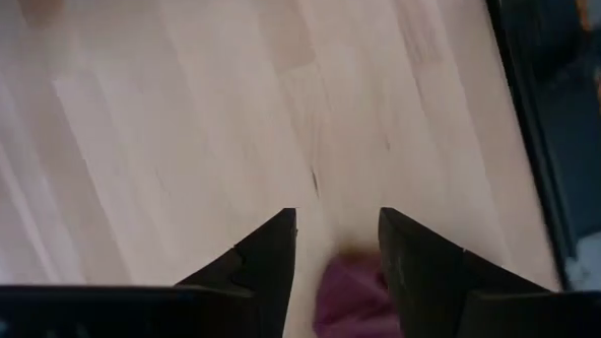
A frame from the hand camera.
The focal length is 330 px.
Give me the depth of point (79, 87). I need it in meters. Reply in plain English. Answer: The camera sees point (79, 87) at a depth of 0.363 m.
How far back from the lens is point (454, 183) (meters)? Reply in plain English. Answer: The depth of point (454, 183) is 0.365 m.
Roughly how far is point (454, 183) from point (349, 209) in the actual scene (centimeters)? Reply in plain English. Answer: The real-world distance between point (454, 183) and point (349, 209) is approximately 12.2 cm.
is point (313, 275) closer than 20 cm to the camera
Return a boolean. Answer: false
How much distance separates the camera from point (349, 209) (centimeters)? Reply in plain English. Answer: In this image, the depth of point (349, 209) is roughly 37.0 cm.
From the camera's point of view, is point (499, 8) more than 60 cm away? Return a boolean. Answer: false
